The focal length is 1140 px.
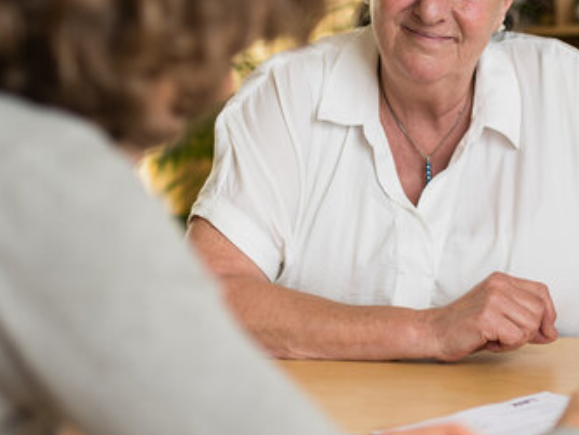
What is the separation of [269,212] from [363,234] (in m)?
0.15

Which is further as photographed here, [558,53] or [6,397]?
[558,53]

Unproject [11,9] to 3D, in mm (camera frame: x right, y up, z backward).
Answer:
(-150, 112, -617)

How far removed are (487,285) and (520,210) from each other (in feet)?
1.23

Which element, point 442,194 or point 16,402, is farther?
point 442,194

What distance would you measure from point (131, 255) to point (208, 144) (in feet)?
9.64

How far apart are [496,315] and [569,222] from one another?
1.45 feet

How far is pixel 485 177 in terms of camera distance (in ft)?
5.69

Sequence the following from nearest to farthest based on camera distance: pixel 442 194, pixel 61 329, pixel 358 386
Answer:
pixel 61 329
pixel 358 386
pixel 442 194

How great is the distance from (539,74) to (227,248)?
1.86 feet

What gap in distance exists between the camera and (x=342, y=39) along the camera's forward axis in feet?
6.05

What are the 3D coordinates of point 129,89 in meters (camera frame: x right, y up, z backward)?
(-0.09, 0.07, -0.66)

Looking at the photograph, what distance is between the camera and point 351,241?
5.60ft

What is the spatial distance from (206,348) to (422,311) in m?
0.79

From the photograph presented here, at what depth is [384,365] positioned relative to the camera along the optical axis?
1.37 metres

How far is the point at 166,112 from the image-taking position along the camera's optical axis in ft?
2.30

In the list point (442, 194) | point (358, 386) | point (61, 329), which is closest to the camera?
point (61, 329)

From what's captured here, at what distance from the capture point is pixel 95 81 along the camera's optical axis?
2.12ft

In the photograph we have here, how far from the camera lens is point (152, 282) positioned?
0.60m

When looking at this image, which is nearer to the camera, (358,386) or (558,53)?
(358,386)

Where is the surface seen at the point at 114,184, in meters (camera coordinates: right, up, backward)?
(-0.09, 0.02, -0.61)

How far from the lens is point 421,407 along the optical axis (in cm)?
120

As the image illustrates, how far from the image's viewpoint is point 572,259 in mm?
1703
